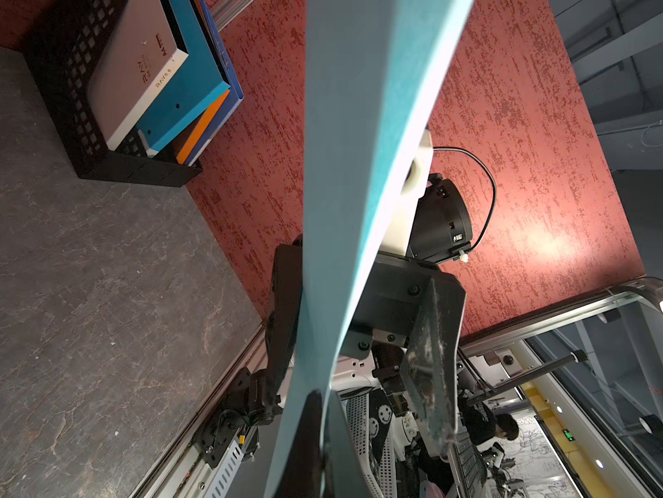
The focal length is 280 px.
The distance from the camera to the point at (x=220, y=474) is fifty-two centimetres.
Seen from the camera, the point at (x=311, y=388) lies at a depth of ten centimetres.
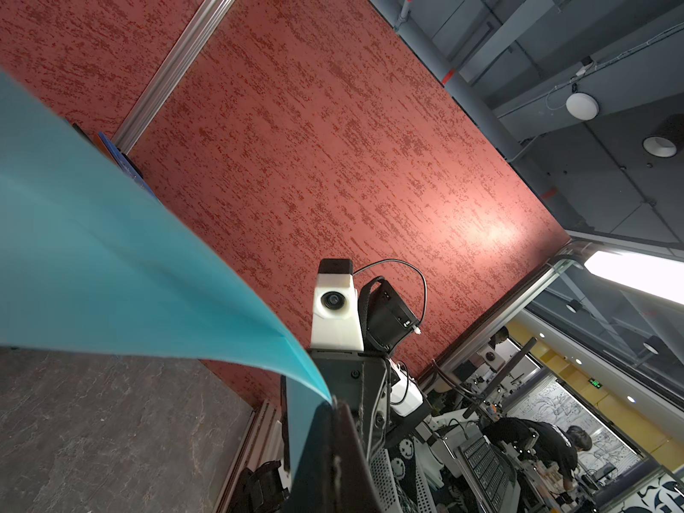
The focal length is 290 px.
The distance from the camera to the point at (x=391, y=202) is seventy-seven centimetres.
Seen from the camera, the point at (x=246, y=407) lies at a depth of eighty-one centimetres.
